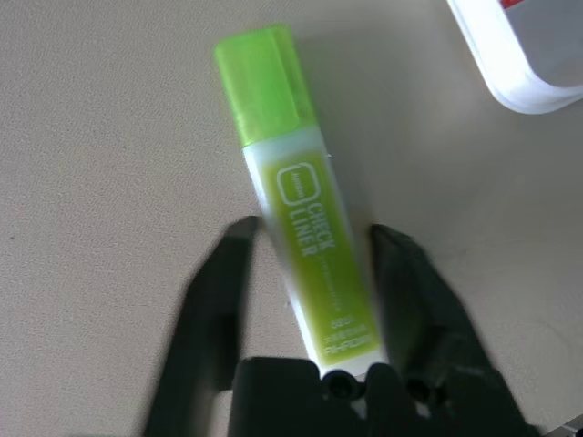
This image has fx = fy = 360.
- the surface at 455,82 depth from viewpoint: 5 inches.
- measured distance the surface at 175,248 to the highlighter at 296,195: 2 inches.
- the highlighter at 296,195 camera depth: 4 inches.
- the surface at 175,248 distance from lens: 5 inches.
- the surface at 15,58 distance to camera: 5 inches.
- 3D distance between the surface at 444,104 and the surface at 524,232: 2 inches.
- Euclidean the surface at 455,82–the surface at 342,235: 3 inches.
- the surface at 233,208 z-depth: 5 inches.
